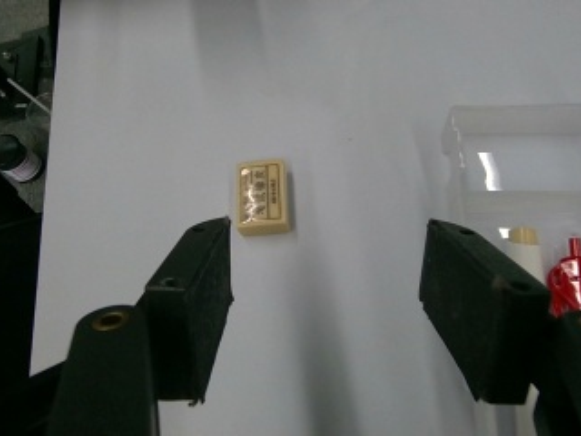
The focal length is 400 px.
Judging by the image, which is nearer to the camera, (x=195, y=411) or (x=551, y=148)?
(x=195, y=411)

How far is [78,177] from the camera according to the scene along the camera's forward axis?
20.6 cm

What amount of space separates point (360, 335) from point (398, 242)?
44mm

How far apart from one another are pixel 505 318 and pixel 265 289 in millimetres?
119

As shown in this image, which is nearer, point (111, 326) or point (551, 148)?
point (111, 326)

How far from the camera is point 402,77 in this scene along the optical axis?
0.679 ft

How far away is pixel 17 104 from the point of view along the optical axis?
3.704 feet

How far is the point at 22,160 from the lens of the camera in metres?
0.996

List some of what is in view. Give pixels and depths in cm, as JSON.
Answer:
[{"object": "eraser", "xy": [264, 197], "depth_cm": 17.6}]

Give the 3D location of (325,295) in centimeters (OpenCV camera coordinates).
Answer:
(1.5, 3.3, 16.9)

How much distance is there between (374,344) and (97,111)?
192 millimetres

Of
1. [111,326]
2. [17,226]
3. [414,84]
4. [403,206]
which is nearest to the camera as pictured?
[111,326]

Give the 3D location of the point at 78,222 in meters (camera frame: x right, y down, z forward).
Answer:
(-0.106, 0.002, 0.196)

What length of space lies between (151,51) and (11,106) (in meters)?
1.175

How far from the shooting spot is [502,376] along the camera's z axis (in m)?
0.066

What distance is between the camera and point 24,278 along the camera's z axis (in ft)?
1.129

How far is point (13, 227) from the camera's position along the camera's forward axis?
1.275 ft

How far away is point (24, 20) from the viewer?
123.3 cm
